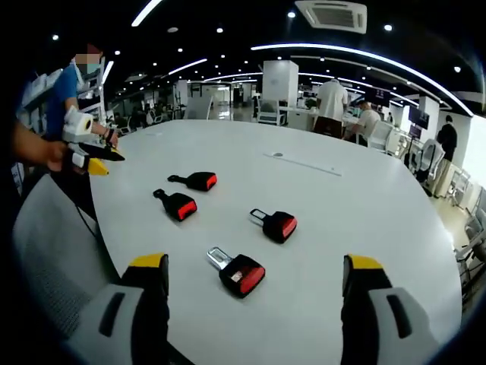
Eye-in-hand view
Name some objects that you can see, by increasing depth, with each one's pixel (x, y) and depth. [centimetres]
- black seat belt buckle: [240, 274]; 17.9 cm
- black seat belt buckle: [279, 226]; 25.5 cm
- black seat belt buckle: [179, 206]; 29.0 cm
- black seat belt buckle: [202, 181]; 37.9 cm
- white office chair: [197, 108]; 160.3 cm
- white office chair: [377, 141]; 180.1 cm
- white office chair: [268, 112]; 290.9 cm
- white office chair: [124, 131]; 371.3 cm
- white office chair: [150, 116]; 416.4 cm

